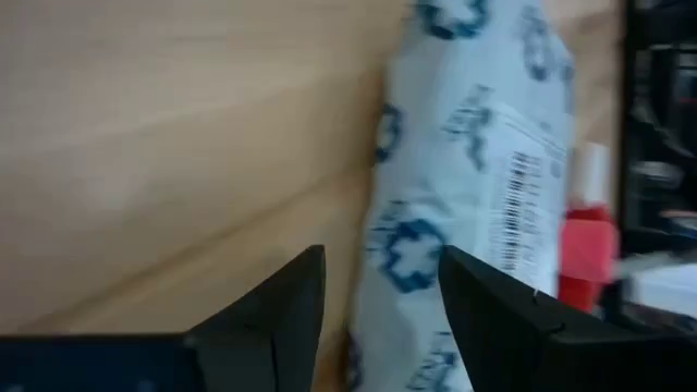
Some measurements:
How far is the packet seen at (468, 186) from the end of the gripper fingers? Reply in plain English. The packet seen at (468, 186) sits 4.1 cm from the gripper's fingertips.
